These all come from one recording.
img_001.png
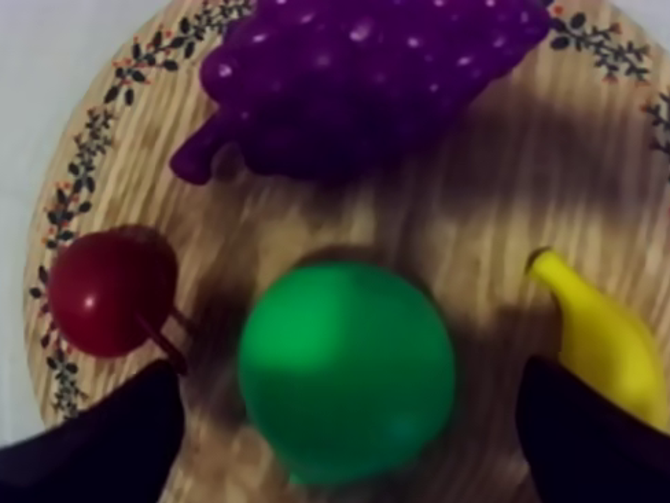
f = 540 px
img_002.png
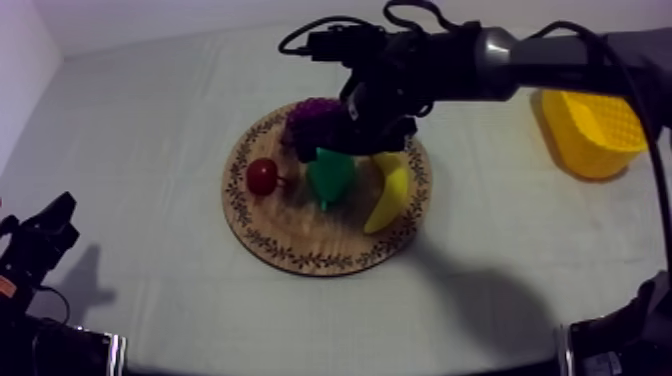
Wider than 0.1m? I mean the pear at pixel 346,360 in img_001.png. no
